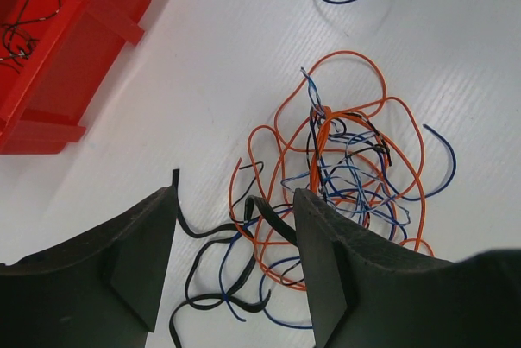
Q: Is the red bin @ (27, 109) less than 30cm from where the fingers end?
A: Yes.
